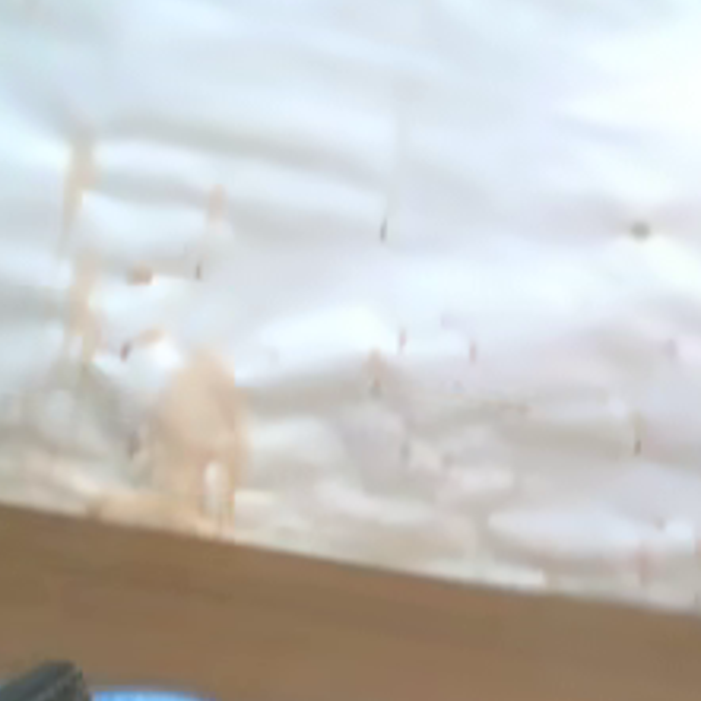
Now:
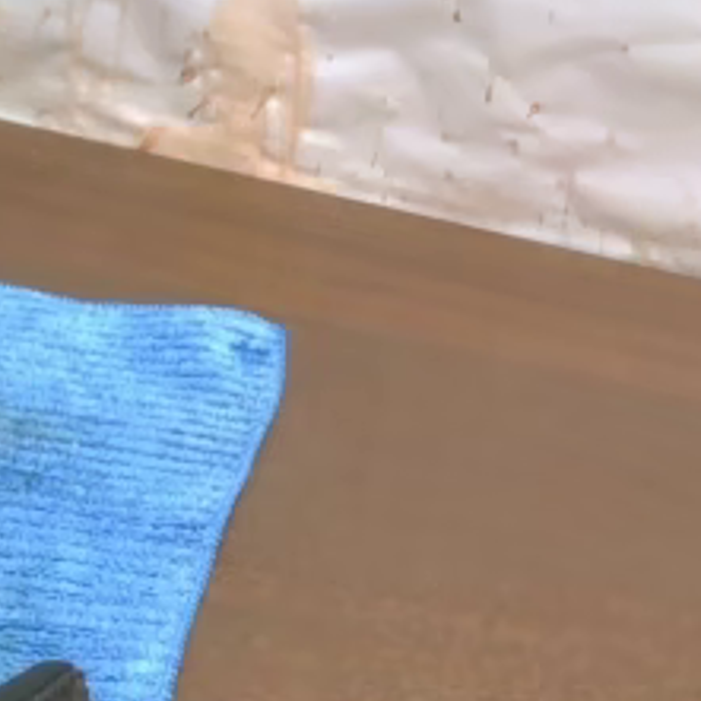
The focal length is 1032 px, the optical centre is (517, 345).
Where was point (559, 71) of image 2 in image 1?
[469, 430]
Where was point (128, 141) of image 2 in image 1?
[78, 508]
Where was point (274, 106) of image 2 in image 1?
[212, 472]
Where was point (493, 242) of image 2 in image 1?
[415, 585]
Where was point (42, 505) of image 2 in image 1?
out of view
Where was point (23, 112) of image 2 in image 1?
out of view
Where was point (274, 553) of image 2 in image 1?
out of view
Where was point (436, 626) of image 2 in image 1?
out of view
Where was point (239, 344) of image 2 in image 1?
out of view
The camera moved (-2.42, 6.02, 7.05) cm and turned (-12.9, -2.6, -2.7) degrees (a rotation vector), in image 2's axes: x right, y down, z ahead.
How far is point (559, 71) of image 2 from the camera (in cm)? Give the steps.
In image 1: (469, 430)
Lens distortion: small
Without the rotation = (469, 430) rotated by (12.9, 2.6, 2.7) degrees = (517, 195)
Shift in y = 195 − 71 = 124 px
Pixels from centre = 195 − 345 = -150 px
Depth = (focal length × move down − pixels from centre × move ahead) ÷ shift = (1032 × 6.02 − (-150) × 7.05) ÷ 124 = (6212.64 − (-1057.5)) ÷ 124 = 7270.14 ÷ 124 = 58.6 cm
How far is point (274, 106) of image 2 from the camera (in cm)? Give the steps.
In image 1: (212, 472)
Lens distortion: small
Without the rotation = (212, 472) rotated by (12.9, 2.6, 2.7) degrees = (263, 225)
Shift in y = 225 − 106 = 119 px
Pixels from centre = 225 − 345 = -120 px
Depth = (focal length × move down − pixels from centre × move ahead) ÷ shift = (1032 × 6.02 − (-120) × 7.05) ÷ 119 = (6212.64 − (-846)) ÷ 119 = 7058.64 ÷ 119 = 59.3 cm
